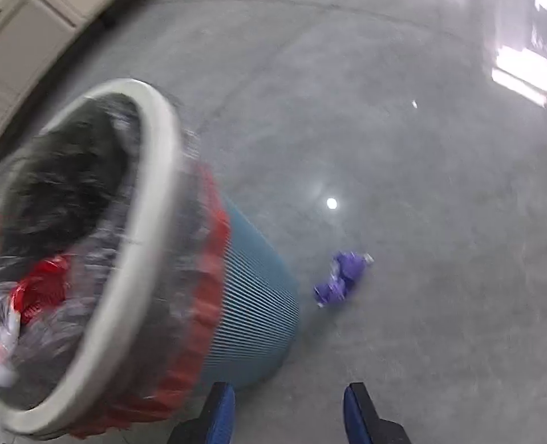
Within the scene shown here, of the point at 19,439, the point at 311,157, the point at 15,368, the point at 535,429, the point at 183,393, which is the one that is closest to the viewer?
the point at 15,368

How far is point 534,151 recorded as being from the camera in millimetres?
358

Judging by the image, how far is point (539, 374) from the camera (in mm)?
258

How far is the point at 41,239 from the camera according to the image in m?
0.286

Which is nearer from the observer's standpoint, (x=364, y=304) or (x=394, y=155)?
(x=364, y=304)

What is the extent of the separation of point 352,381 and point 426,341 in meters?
0.090

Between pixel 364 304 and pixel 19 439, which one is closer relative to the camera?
pixel 364 304

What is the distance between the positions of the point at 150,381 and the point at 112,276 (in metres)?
0.062

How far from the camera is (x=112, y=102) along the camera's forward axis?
0.229 meters

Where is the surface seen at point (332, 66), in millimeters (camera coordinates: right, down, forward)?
(93, -264, 540)

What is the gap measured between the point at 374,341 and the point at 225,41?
0.678 m

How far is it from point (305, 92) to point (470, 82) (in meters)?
0.253

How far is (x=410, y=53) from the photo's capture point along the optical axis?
495mm

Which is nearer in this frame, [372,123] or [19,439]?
[372,123]

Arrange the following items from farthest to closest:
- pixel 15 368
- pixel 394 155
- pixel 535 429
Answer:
pixel 394 155 → pixel 535 429 → pixel 15 368

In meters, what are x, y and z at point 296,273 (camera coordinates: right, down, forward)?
(0.027, 0.060, 0.410)

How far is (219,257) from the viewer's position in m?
0.209

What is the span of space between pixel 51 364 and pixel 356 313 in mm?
306

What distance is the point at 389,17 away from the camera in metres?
0.553

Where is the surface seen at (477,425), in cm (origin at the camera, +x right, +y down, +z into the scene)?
(20.8, 19.3, 26.4)

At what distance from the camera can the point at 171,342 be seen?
0.172m

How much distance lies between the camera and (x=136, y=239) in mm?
152

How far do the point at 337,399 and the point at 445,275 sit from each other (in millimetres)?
179
